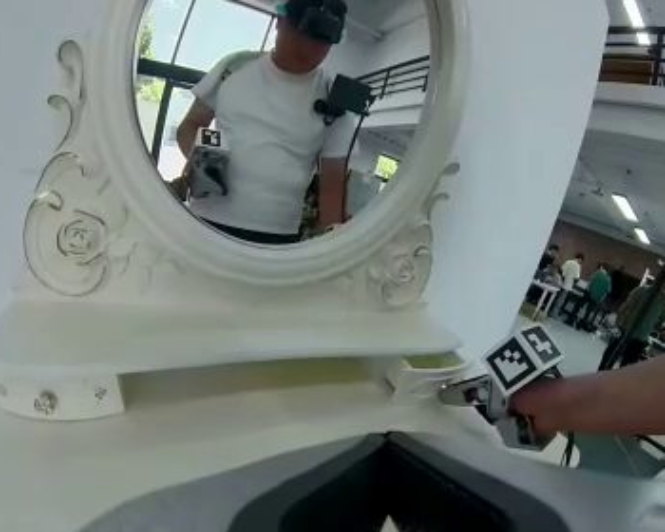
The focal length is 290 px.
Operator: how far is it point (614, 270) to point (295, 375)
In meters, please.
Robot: 6.285 meters
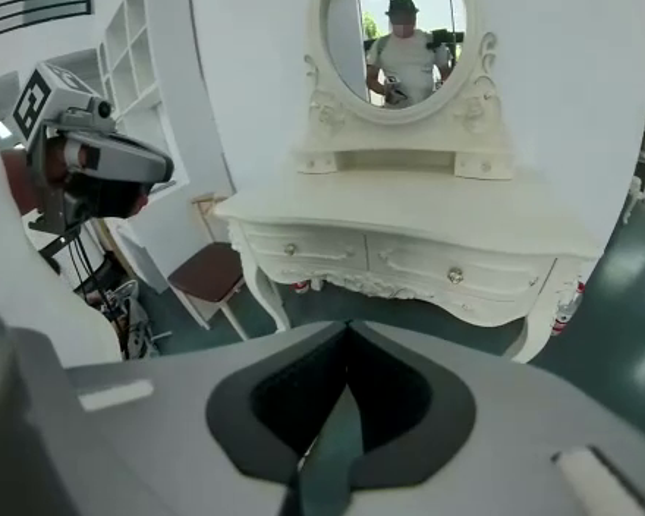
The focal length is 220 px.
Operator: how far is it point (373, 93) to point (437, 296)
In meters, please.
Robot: 0.680 meters
